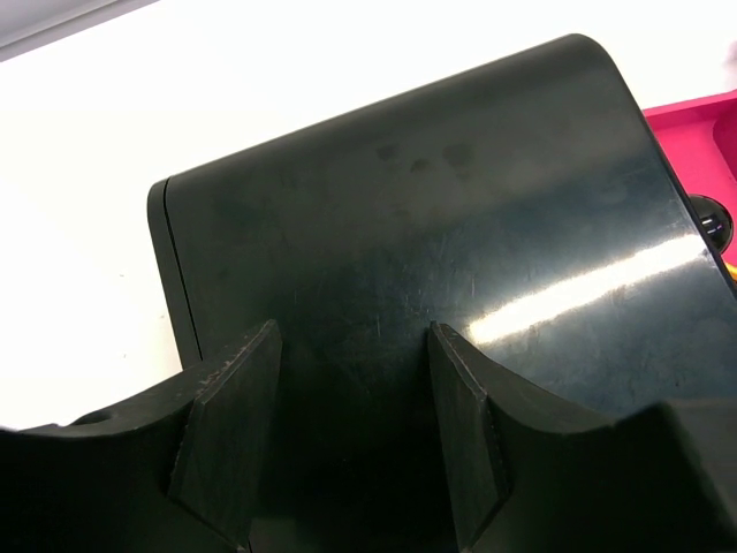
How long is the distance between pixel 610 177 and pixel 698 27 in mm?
320

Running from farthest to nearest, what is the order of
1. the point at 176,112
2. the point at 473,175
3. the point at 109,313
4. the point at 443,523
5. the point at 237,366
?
1. the point at 176,112
2. the point at 109,313
3. the point at 473,175
4. the point at 443,523
5. the point at 237,366

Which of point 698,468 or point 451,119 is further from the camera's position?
point 451,119

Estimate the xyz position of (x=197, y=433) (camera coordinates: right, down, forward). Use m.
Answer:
(-0.032, 0.029, 0.083)

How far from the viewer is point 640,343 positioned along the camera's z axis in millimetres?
144

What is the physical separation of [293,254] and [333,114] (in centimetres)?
24.8

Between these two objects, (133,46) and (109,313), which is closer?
(109,313)

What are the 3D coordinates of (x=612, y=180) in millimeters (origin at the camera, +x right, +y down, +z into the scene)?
(83, -34, 156)

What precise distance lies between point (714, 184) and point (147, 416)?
362 mm

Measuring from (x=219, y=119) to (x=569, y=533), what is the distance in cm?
40.2

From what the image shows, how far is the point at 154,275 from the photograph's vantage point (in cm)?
36.1

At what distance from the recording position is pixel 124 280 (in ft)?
1.19

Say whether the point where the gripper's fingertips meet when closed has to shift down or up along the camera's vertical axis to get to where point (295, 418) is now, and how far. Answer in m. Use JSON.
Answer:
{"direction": "down", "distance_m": 0.029}

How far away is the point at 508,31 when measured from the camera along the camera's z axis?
0.38 m

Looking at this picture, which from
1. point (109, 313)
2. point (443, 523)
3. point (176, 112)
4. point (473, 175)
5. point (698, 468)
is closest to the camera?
point (698, 468)

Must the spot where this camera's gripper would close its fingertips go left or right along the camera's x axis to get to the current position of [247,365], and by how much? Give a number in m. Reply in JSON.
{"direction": "left", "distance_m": 0.025}

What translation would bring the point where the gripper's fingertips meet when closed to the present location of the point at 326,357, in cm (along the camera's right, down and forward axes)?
(-0.9, 0.9, 0.4)

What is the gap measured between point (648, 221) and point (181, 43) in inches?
16.44

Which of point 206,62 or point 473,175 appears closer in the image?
point 473,175

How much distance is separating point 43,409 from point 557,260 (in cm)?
38.9

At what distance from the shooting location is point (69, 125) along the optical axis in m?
0.40

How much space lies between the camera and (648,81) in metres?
0.36

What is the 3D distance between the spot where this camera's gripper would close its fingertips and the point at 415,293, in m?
0.03

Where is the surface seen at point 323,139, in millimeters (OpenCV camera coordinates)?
(-19, -53, 173)

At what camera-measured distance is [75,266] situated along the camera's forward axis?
0.37m

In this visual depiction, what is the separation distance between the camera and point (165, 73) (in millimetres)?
401

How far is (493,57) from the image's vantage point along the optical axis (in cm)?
37.2
